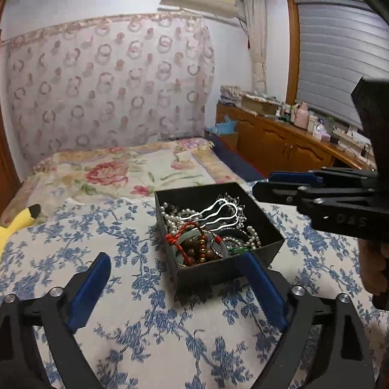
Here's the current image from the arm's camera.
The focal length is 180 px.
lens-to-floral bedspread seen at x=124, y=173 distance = 38.1 inches.
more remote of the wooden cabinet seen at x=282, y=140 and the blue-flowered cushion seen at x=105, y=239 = The wooden cabinet.
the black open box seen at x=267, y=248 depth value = 7.2 inches.
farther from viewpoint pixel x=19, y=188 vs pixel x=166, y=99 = Pixel x=166, y=99.
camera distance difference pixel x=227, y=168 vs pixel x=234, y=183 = 32.4 inches.
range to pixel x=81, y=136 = 63.7 inches.
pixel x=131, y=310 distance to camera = 6.3 inches.
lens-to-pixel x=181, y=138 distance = 83.8 inches.
